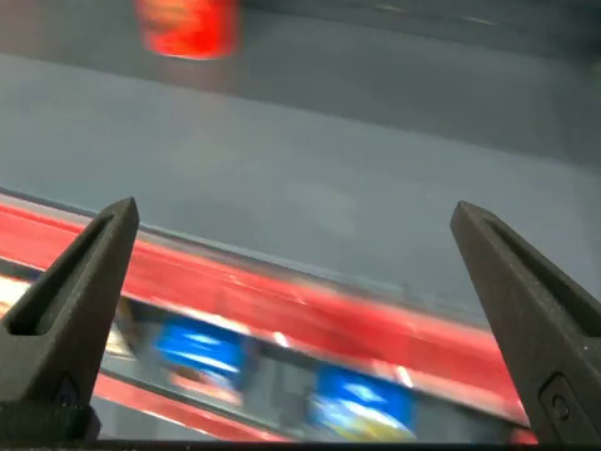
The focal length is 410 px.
**If I'm looking through this camera, how far away is the surface at (572, 424)?**
79 mm.

**Estimate how far from the lens the surface at (443, 94) is.**
383 mm.

**What depth would a depth sensor at the camera report for the surface at (457, 181)?**
315 mm.

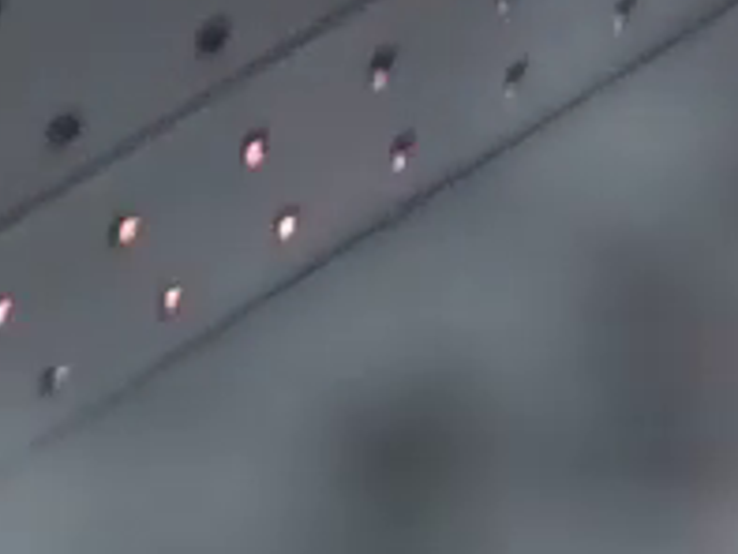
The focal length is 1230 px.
**If I'm looking through this camera, how far away is the surface at (46, 409)?**
205 mm.

**Estimate how far from the lens the surface at (309, 361) is.**
221 mm.

**What depth would a depth sensor at the camera report for the surface at (260, 65)?**
180 mm.

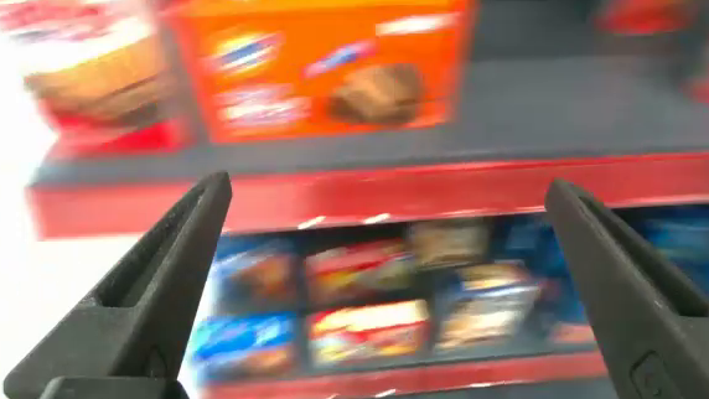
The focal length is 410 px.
**If I'm looking through this camera, how far away is the surface at (518, 138)?**
306 mm.

**Estimate how far from the lens the surface at (512, 77) is.**
369 mm.

**What depth would a depth sensor at the camera report for the surface at (662, 288)?**
83 mm.

